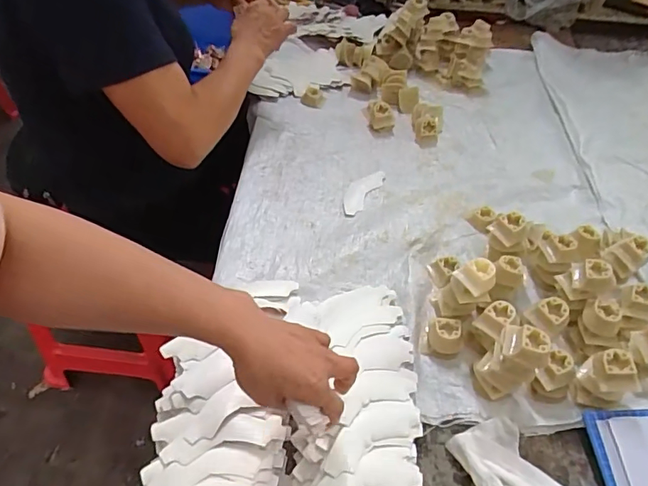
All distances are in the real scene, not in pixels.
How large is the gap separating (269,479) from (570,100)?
0.96m

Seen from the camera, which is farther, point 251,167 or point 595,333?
point 251,167

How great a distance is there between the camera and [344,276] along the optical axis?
0.66 meters

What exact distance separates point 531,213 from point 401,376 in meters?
0.41

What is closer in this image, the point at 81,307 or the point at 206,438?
the point at 81,307

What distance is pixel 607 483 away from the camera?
48.1 cm

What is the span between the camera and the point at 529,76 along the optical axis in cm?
108.6

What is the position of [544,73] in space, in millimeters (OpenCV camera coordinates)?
(515, -395, 1098)

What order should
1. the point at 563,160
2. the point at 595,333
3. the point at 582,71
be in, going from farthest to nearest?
the point at 582,71
the point at 563,160
the point at 595,333

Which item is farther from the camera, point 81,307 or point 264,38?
point 264,38

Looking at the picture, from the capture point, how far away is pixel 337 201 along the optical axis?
769 mm

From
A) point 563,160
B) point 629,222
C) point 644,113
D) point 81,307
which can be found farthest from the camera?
point 644,113

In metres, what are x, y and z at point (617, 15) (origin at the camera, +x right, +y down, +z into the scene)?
(0.788, -0.612, 1.258)

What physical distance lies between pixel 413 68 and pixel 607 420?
835 mm

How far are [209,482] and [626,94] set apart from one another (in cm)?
116.6

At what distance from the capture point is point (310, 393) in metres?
0.39

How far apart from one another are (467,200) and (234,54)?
436mm

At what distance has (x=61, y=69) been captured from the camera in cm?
62.3

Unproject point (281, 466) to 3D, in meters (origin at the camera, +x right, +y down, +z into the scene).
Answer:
(-0.043, 0.224, 0.480)

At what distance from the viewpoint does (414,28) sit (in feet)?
3.47

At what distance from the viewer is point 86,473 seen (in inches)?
43.76

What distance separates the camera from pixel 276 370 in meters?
0.37

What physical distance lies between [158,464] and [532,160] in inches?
30.06
